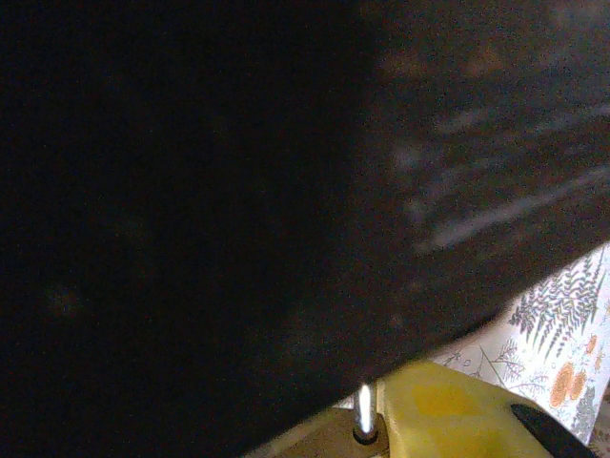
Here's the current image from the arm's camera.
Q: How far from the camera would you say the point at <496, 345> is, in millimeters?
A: 228 millimeters
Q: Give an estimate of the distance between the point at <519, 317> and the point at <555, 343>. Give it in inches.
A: 3.0 inches
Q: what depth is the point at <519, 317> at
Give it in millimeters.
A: 239 millimeters
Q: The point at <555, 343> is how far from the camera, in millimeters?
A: 284 millimeters
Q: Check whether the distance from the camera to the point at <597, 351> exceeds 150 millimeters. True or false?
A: true
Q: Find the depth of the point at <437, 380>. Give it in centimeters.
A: 7.3 centimeters
